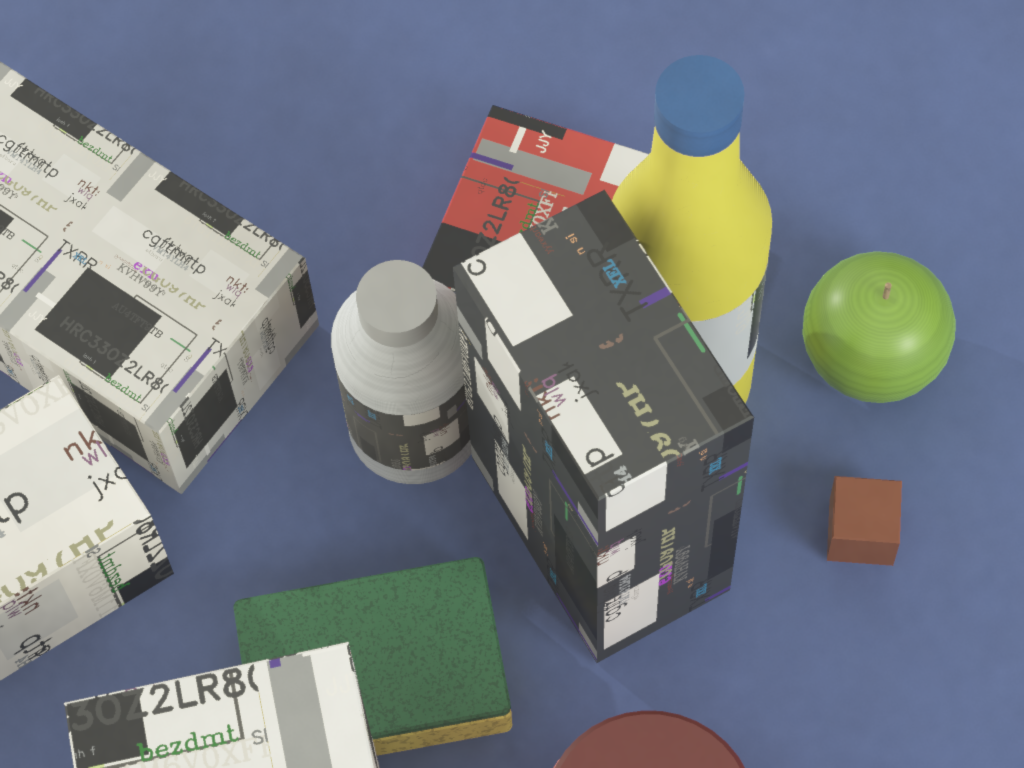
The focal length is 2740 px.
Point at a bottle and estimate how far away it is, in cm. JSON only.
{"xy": [402, 374], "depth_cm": 103.2}
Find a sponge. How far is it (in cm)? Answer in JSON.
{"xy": [398, 648], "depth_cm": 105.6}
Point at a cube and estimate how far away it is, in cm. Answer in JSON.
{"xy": [864, 520], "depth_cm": 107.5}
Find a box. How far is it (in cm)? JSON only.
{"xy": [602, 423], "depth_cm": 93.2}
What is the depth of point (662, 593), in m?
1.048
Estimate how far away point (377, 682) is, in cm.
105.1
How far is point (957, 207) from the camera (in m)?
1.160
